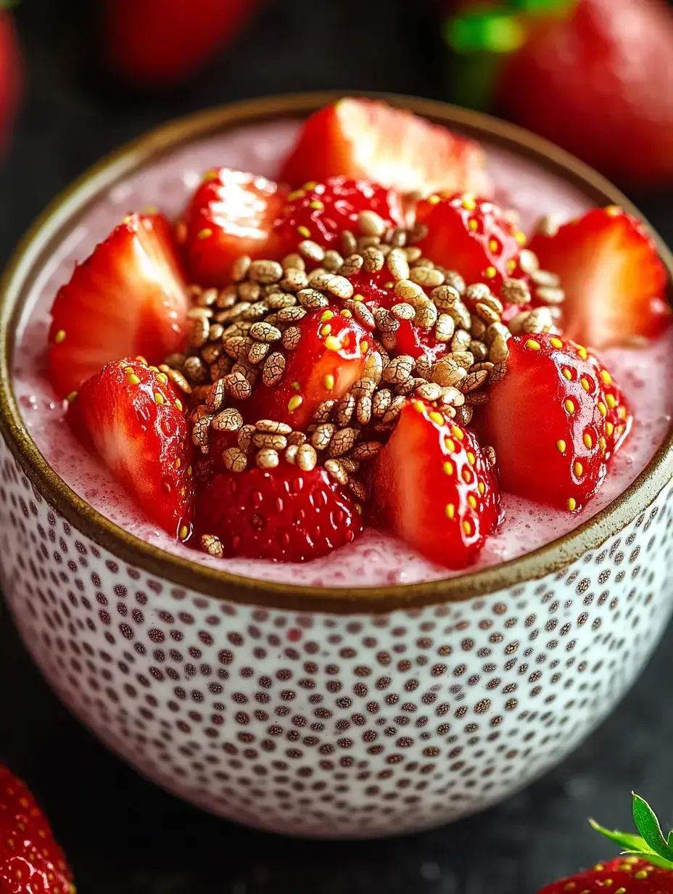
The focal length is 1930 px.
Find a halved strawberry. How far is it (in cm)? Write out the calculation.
Pixel: (386, 150)
Edges: (299, 139), (484, 165)
Size in the image = √((484 - 299)² + (165 - 139)²) = 187 px
True size ≈ 3.4 cm
Depth = focal length · true size / size in the image = 1930 · 3.4 / 187 = 35.1 cm
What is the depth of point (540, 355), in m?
0.308
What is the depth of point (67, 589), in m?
0.312
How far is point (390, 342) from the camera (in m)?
0.313
